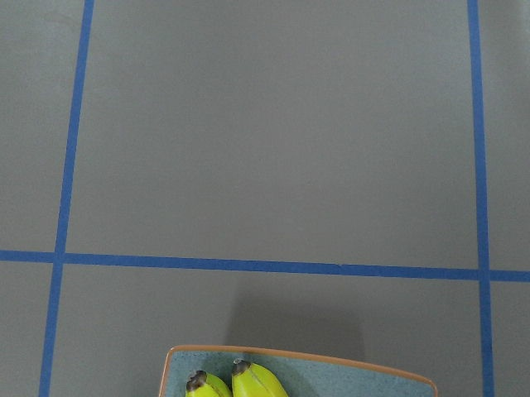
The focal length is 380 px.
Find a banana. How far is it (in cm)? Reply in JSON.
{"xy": [252, 380], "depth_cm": 28.3}
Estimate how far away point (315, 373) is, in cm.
30.0
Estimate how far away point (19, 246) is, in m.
0.378
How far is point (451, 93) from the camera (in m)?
0.384
